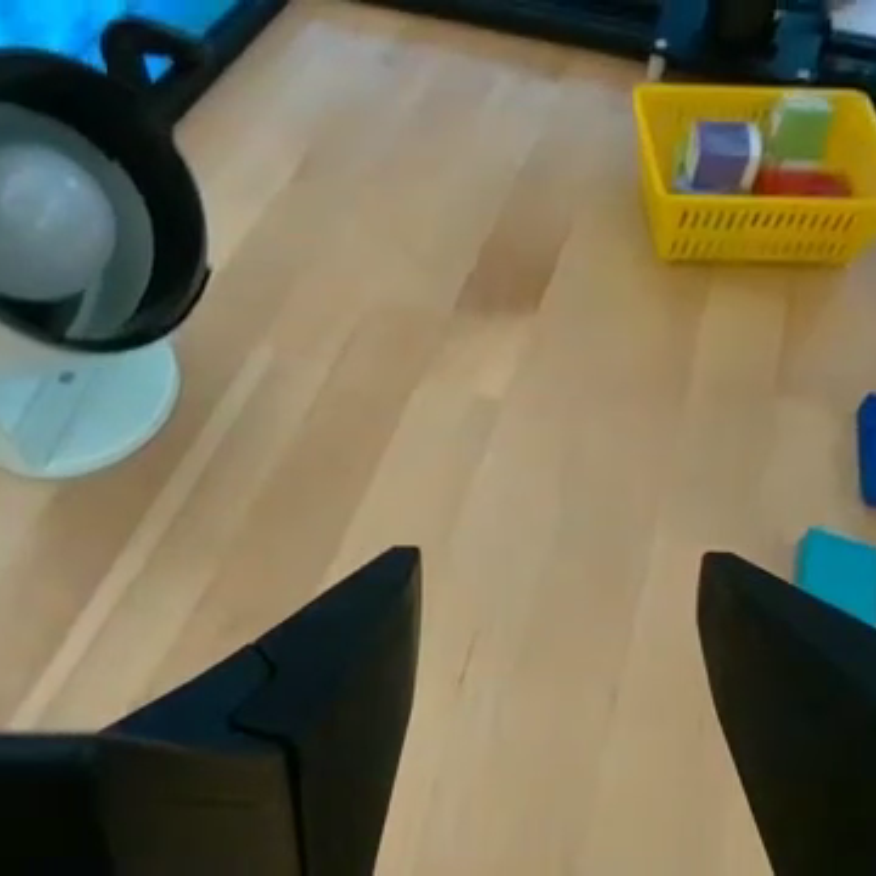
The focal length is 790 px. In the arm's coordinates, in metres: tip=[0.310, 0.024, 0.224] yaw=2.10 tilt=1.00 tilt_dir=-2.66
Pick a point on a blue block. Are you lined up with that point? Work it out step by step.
Blue block: pixel (835, 560)
Where the gripper would land if lowered vertically: (471, 868)
Error right in the image: about 0.166 m
Error up in the image: about 0.124 m
Image right, in the arm's axes = (cos(yaw), sin(yaw)) = (cos(2.10), sin(2.10)) = (-0.505, 0.863)
Image up, in the arm's axes = (-sin(yaw), cos(yaw)) = (-0.863, -0.505)
Move = error right * image right + error up * image up = 0.166 * (-0.505, 0.863) + 0.124 * (-0.863, -0.505) = (-0.191, 0.081) m
Target = tip + move = (0.310, 0.024) + (-0.191, 0.081) = (0.119, 0.105) m
Length of the move = sqrt((-0.191)^2 + 0.081^2) = 0.207 m
Lined up (within 0.02 m)? 0.207 >= 0.02, so no
